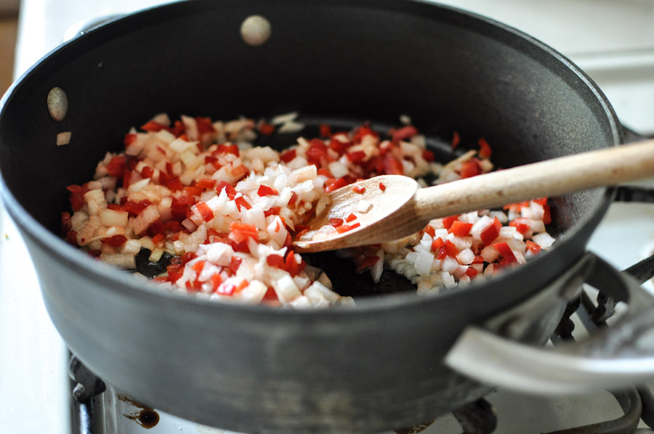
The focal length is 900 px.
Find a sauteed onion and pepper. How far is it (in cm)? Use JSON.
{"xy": [269, 205], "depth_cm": 39.9}
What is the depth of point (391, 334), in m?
0.290
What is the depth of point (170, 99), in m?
0.469
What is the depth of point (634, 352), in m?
0.290
